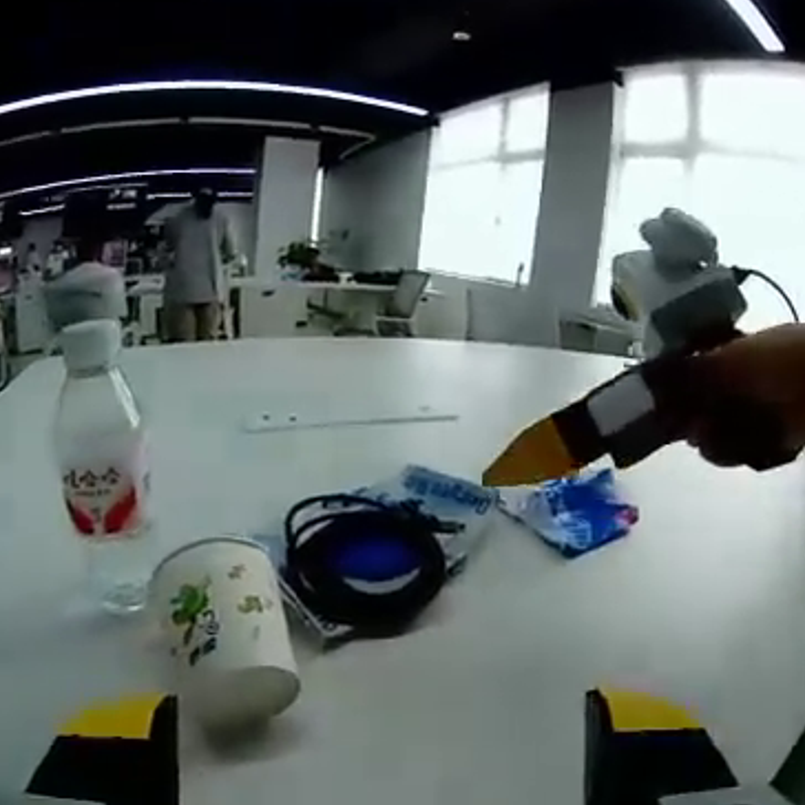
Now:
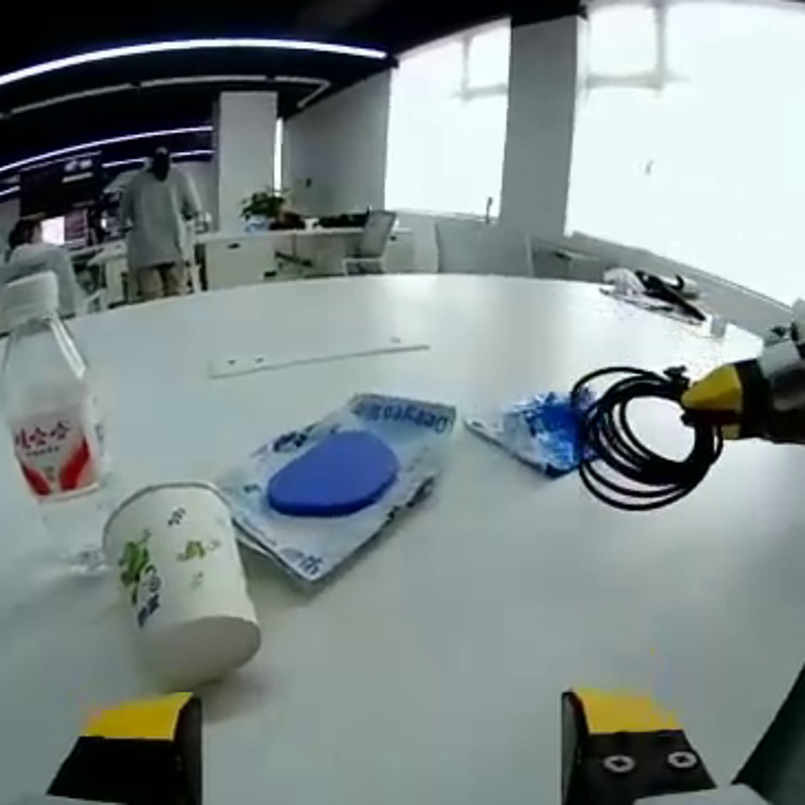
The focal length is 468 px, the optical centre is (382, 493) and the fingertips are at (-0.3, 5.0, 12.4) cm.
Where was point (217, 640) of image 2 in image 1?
[264, 688]
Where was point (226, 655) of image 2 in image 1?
[268, 703]
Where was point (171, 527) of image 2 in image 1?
[231, 579]
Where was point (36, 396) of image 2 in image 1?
[90, 440]
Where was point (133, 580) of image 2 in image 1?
[188, 620]
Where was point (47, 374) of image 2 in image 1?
[102, 420]
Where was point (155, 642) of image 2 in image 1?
[209, 683]
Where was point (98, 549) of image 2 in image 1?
[137, 589]
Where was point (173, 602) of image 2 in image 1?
[231, 648]
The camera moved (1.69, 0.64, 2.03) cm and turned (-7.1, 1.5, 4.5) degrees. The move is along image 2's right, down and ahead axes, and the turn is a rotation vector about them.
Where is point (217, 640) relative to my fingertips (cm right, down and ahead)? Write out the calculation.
In image 1: (264, 688)
Lens distortion: too large to triangulate
Depth by eye ≈ 18.3 cm
Right of the camera ≈ -7.0 cm
Down from the camera ≈ 6.2 cm
From the fingertips = (right, down, depth) - fingertips = (-7.0, 6.2, 18.3) - (-0.3, 5.0, 12.4) = (-6.7, 1.2, 5.9) cm
If I closed now, would that point be between the fingertips? no
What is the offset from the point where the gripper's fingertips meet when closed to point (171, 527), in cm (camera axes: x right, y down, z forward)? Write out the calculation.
In image 1: (231, 579)
Lens distortion: too large to triangulate
Depth by eye ≈ 19.8 cm
Right of the camera ≈ -9.6 cm
Down from the camera ≈ 1.5 cm
From the fingertips = (right, down, depth) - fingertips = (-9.6, 1.5, 19.8) - (-0.3, 5.0, 12.4) = (-9.3, -3.5, 7.4) cm
If I closed now, would that point be between the fingertips? no
